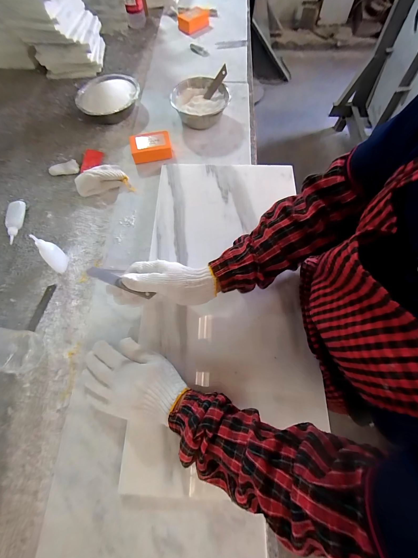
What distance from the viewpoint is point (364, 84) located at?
1.442 metres

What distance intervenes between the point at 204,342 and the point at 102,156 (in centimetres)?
52.0

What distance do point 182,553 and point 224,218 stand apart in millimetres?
520

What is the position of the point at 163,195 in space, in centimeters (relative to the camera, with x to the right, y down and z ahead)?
(-10.1, -18.3, 46.7)

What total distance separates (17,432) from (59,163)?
584mm

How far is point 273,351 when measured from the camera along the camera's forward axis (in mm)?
353

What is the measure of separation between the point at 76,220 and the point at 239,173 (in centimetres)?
38.2

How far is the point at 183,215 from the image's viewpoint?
17.85 inches

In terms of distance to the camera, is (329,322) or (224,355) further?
(224,355)

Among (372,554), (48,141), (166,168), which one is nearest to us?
(372,554)

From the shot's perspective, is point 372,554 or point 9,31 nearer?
point 372,554

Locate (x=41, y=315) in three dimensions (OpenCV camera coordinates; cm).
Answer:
(-31.8, 6.9, 38.9)

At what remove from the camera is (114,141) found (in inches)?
22.02

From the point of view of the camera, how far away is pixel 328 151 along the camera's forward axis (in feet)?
5.505

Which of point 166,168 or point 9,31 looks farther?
point 9,31

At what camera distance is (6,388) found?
0.342m

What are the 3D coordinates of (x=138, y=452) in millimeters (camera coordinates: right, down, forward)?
(-102, 251, 298)

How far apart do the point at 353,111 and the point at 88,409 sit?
2213mm

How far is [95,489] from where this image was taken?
290mm

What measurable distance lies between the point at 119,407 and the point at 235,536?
0.227 m

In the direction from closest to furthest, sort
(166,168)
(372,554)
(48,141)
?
(372,554), (166,168), (48,141)

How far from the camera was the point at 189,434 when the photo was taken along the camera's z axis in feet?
0.790

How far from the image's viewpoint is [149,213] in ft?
1.510
